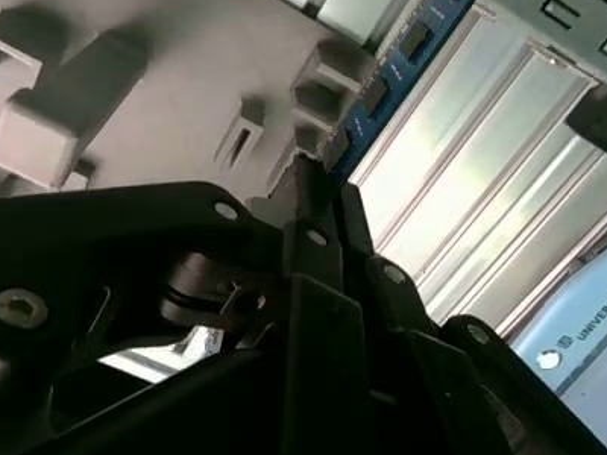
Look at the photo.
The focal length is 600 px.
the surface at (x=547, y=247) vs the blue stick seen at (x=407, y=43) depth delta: 263 millimetres.
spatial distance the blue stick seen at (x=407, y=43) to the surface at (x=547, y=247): 304 millimetres.
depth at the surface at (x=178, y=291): 106 millimetres.
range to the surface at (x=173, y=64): 338 millimetres.
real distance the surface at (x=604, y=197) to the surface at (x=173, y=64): 283 millimetres.
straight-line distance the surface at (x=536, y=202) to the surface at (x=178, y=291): 338 millimetres.
